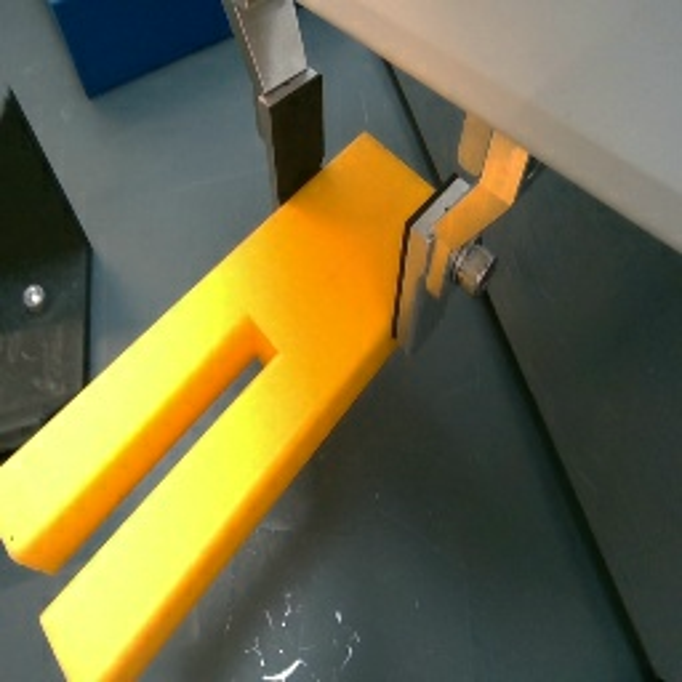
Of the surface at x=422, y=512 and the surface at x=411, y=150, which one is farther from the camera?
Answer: the surface at x=411, y=150
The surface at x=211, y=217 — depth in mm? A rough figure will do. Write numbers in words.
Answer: two hundred forty-eight millimetres
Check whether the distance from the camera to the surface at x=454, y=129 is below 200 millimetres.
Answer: no
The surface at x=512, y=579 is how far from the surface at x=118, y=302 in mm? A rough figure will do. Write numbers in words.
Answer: two hundred sixteen millimetres
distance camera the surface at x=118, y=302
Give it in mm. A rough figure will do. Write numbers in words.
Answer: two hundred twenty-two millimetres
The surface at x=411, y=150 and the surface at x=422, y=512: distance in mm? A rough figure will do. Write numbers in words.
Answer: one hundred seventy-nine millimetres
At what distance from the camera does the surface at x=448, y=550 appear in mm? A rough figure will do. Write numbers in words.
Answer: one hundred seventy-four millimetres
